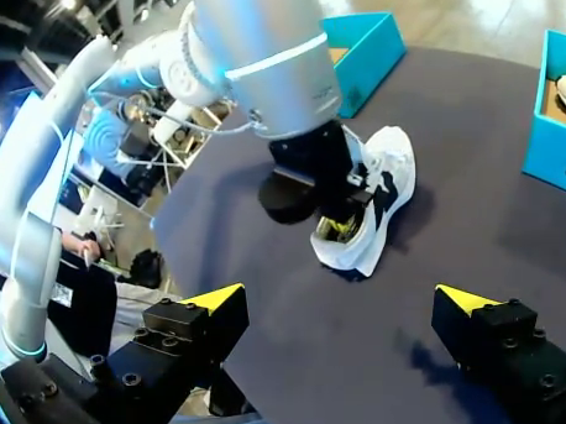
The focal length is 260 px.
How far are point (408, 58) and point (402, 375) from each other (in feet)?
2.471

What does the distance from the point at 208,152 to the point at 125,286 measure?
2.460 ft

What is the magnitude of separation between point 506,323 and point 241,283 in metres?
0.554

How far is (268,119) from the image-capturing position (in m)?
0.218

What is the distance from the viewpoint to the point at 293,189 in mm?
274

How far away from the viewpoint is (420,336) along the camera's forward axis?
0.314 m

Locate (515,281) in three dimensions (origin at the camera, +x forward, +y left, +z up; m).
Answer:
(0.254, -0.326, -0.111)

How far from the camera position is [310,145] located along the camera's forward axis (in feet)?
0.818

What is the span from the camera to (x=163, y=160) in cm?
274.8

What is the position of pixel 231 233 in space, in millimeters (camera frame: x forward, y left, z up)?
(659, 133, -54)

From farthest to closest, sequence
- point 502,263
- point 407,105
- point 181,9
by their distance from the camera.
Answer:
point 181,9, point 407,105, point 502,263

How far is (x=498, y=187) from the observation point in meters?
0.320

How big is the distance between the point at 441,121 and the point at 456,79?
14.9 centimetres

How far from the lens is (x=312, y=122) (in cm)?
21.8

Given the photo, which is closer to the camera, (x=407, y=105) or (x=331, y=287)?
(x=331, y=287)

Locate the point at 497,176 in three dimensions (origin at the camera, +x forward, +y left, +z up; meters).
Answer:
(0.328, -0.359, 0.057)

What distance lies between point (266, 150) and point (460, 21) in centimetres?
247.2

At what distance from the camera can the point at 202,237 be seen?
730mm

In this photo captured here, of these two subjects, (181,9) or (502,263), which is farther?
(181,9)

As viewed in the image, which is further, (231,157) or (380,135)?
(231,157)

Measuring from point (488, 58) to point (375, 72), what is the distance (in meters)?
0.314

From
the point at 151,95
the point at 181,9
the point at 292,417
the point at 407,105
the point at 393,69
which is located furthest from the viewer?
the point at 181,9

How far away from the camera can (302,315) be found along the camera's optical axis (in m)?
0.448
